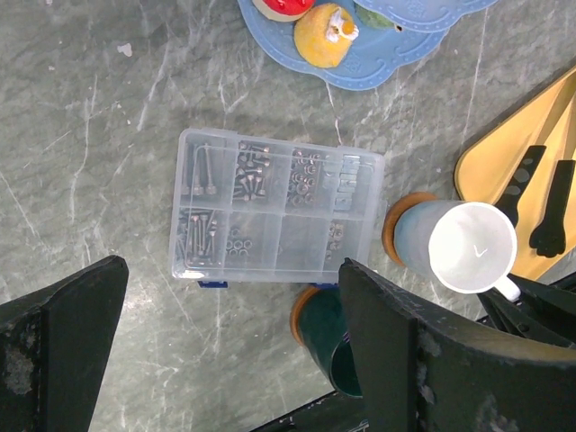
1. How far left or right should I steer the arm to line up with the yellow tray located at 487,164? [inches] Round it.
12 inches to the right
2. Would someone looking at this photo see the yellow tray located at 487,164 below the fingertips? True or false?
false
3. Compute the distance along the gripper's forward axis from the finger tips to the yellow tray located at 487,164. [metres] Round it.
0.27 metres
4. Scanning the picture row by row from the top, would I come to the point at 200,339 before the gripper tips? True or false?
false
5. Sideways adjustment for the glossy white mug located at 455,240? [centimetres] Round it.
22 centimetres to the right
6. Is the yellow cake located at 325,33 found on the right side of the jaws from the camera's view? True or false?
true
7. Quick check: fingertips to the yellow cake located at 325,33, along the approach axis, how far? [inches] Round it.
10 inches
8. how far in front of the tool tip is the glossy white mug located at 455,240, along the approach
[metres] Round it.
0.15 metres
